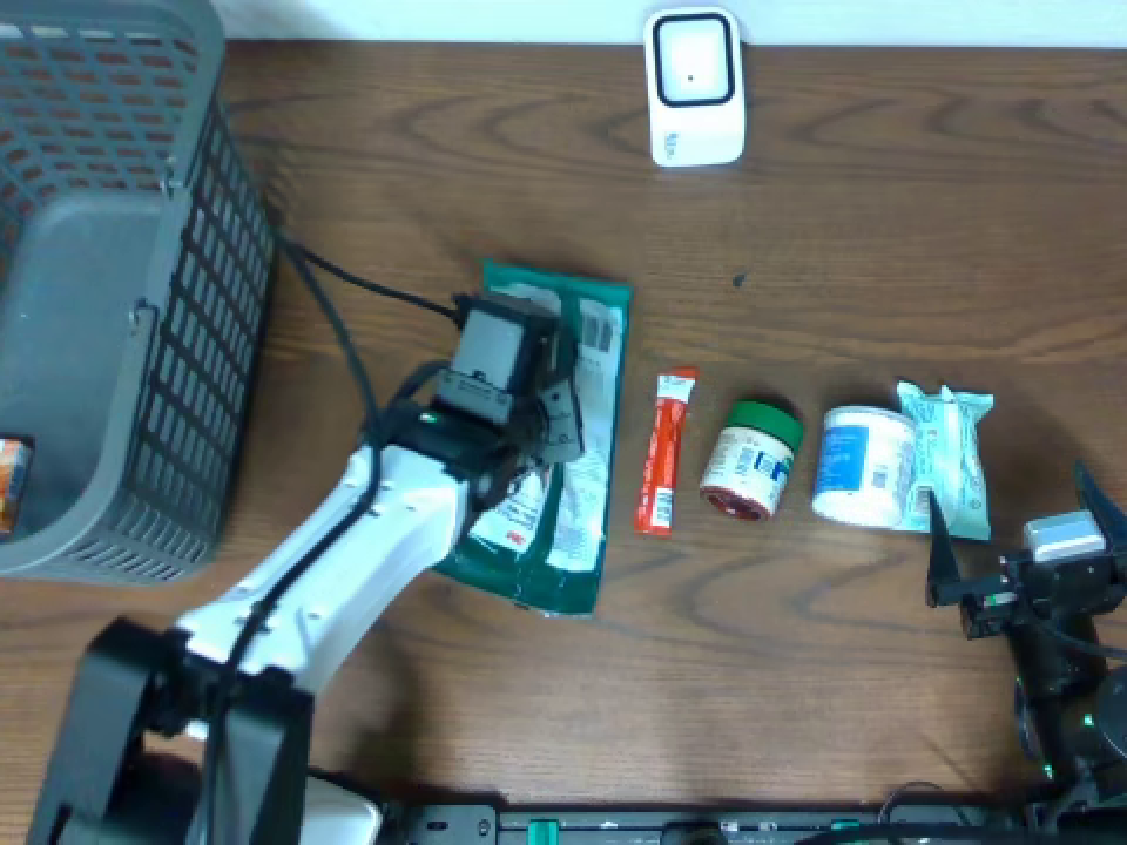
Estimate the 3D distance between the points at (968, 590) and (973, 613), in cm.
1.5
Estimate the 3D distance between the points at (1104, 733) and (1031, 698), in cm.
10.0
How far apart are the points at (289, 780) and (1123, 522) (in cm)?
53.6
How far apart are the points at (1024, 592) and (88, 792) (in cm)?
54.0
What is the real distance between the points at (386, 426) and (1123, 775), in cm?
45.4
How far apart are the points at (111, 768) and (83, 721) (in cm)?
2.2
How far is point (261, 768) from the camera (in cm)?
41.6
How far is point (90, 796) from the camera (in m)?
0.43
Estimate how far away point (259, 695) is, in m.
0.42
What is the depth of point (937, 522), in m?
0.74
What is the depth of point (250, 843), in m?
0.42
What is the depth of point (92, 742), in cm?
42.6
